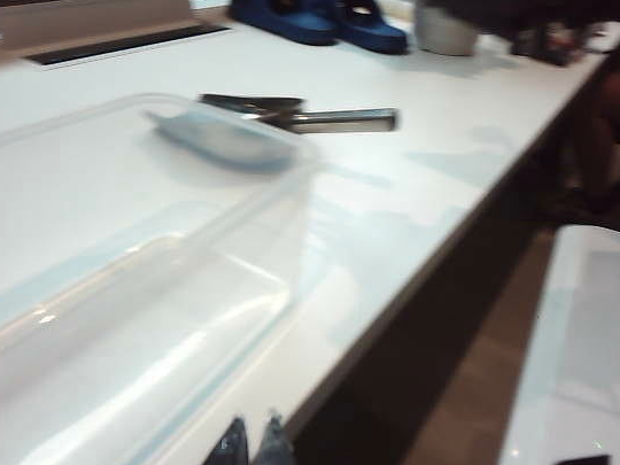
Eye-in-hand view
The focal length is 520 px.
the spot at 222,377 depth (from camera):
283 millimeters
Euclidean distance the spot at 596,18 to the spot at 222,377:
334 millimeters
larger camera distance the spot at 192,78 or the spot at 47,165:
the spot at 192,78
the spot at 294,61 camera distance:
794 millimeters
additional distance the spot at 545,94 beyond the spot at 596,18:
442 millimeters
distance from camera to the spot at 607,204:
2010 millimeters
